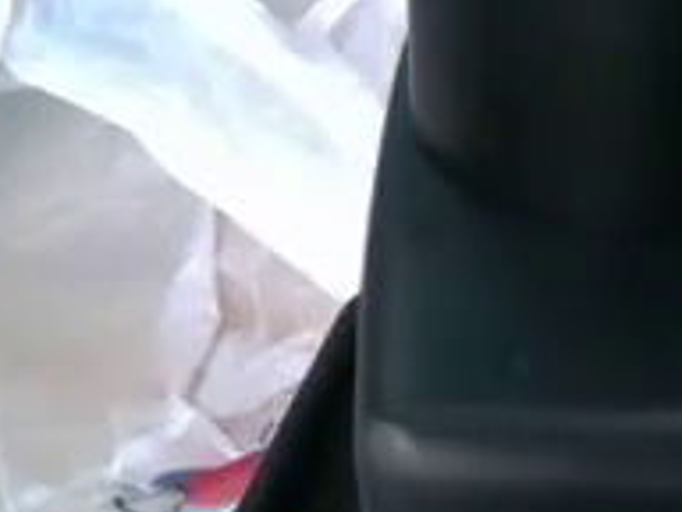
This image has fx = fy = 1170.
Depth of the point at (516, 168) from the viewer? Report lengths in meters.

Approximately 0.067 m

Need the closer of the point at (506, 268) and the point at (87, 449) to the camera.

The point at (506, 268)

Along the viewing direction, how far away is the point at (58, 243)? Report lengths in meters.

Approximately 0.401 m

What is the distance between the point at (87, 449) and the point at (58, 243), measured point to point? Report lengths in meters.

Approximately 0.090 m

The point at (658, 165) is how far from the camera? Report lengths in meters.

Approximately 0.063 m

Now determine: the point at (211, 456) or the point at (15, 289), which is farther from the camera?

The point at (15, 289)

